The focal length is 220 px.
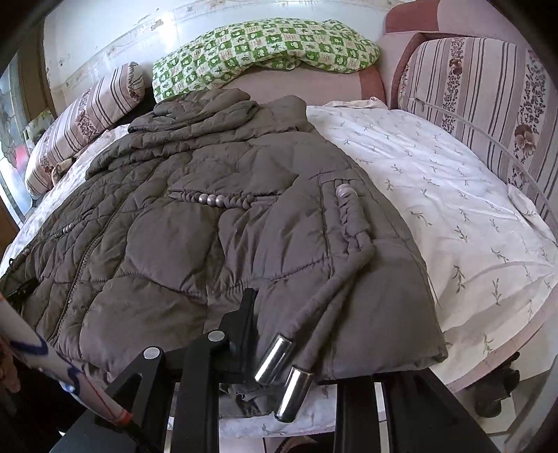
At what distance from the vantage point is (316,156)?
0.677 ft

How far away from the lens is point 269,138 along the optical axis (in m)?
0.291

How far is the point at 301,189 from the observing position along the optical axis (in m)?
0.157

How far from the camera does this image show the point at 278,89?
552 millimetres

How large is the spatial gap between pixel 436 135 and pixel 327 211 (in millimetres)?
486

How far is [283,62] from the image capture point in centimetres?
47.8

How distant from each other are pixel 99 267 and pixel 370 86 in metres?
0.810

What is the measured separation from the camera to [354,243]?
0.299 feet

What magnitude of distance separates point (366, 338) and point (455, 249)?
0.515ft

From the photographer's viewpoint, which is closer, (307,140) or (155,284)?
(155,284)

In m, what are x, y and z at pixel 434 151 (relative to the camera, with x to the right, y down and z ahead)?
(0.310, -0.175, 0.309)

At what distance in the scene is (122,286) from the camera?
4.83 inches

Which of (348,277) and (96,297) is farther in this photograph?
(96,297)

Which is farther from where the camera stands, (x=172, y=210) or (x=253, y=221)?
(x=172, y=210)

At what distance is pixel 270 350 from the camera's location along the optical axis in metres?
0.065

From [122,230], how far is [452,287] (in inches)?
11.66

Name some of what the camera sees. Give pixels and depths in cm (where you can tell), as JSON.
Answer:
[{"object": "jacket", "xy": [209, 216], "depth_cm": 17.1}, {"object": "white patterned sleeve", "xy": [31, 352]}, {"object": "striped cushion", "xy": [488, 115]}]

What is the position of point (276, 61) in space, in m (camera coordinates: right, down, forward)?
(0.002, -0.529, 0.472)
